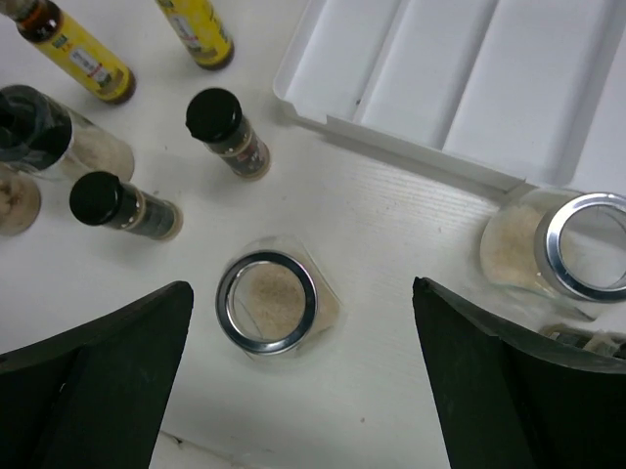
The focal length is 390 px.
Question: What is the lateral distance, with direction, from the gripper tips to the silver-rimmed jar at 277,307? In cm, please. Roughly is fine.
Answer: left 3 centimeters

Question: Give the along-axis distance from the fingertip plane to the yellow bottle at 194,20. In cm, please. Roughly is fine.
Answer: 27 centimeters

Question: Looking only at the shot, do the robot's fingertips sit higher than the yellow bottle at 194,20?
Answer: no

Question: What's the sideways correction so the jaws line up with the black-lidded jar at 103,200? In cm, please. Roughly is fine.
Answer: left 14 centimeters

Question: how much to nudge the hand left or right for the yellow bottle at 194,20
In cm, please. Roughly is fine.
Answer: left 10 centimeters

